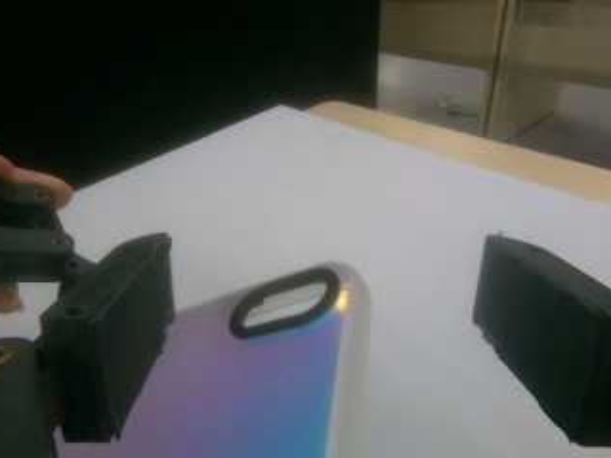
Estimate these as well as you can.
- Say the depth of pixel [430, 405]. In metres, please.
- 0.217 metres
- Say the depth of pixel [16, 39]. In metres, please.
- 0.832 metres
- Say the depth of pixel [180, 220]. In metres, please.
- 0.380 metres
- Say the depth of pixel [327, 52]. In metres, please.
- 1.425 metres
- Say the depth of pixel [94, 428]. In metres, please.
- 0.065 metres
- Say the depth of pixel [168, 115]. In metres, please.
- 1.135 metres
